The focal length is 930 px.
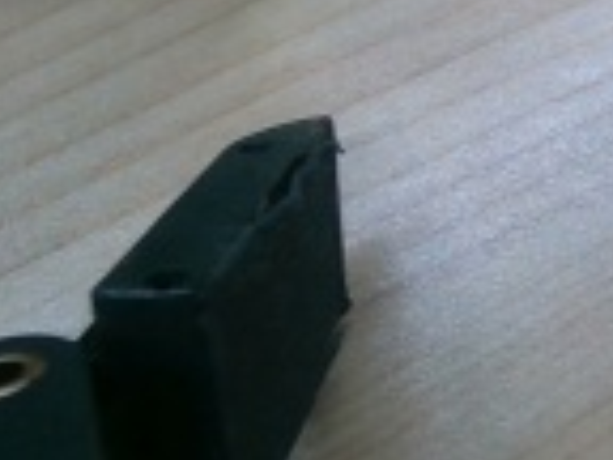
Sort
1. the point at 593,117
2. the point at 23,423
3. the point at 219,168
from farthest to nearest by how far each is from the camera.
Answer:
the point at 593,117 → the point at 219,168 → the point at 23,423

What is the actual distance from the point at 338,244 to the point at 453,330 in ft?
0.060

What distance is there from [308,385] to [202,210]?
20 mm

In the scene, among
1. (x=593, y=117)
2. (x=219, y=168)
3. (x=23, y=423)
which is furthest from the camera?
(x=593, y=117)

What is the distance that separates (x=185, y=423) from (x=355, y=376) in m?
0.037

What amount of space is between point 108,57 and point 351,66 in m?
0.032

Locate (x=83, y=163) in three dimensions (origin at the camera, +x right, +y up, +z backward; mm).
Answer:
(-26, 9, -124)

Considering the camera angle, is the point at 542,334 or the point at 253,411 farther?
the point at 542,334

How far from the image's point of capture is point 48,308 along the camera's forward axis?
4.60 inches

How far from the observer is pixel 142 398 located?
0.070 meters

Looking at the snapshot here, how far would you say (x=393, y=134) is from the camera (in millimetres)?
116

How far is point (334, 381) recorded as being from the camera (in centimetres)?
10.5

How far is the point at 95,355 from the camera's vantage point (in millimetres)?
70

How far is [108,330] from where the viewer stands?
0.226 ft

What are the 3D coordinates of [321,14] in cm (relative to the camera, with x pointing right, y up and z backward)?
(0.2, 2.9, -12.5)

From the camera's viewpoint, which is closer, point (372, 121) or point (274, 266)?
point (274, 266)

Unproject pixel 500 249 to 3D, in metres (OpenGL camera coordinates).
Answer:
(0.022, -0.002, -0.107)

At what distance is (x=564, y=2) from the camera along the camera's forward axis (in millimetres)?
118

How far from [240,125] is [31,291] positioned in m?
0.030

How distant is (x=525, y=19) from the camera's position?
0.118 m

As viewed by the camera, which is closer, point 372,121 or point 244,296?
point 244,296

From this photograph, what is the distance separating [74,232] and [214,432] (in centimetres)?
5.6

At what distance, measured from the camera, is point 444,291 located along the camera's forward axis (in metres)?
0.106
